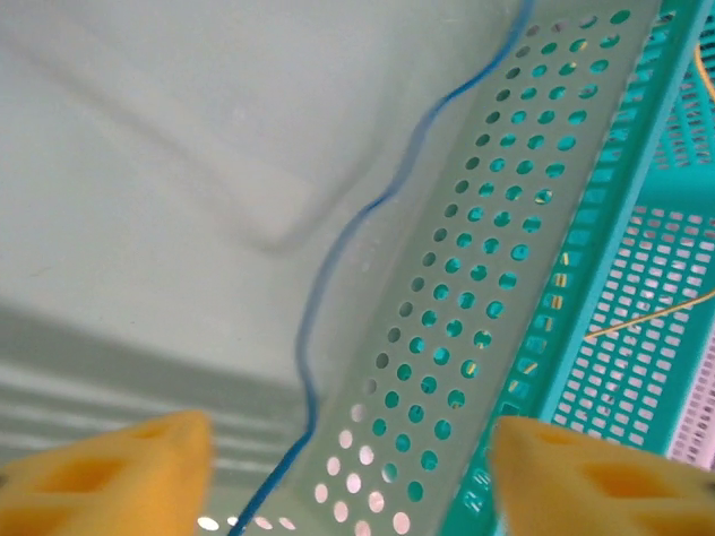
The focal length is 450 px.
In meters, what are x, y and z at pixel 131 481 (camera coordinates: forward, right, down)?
(0.063, -0.033, 0.031)

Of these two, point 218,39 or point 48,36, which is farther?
point 218,39

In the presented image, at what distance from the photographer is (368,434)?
0.696 feet

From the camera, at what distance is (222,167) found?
0.579ft

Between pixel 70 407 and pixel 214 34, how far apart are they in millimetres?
147

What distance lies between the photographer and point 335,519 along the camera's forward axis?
0.205 m

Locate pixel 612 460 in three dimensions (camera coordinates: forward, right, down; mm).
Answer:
(72, 41, 31)

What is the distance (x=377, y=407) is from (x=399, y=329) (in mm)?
40

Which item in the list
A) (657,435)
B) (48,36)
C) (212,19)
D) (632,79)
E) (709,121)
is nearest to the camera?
(48,36)

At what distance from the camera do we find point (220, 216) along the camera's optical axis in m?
0.180

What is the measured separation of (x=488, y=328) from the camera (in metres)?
0.197

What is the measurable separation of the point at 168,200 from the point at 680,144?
0.373m

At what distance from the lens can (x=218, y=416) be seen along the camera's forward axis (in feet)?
0.651

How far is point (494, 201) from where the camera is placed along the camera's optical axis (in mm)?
222

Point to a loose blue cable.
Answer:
(319, 279)

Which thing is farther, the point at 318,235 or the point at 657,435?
the point at 657,435

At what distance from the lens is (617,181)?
7.48 inches

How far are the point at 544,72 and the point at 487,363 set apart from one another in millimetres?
159
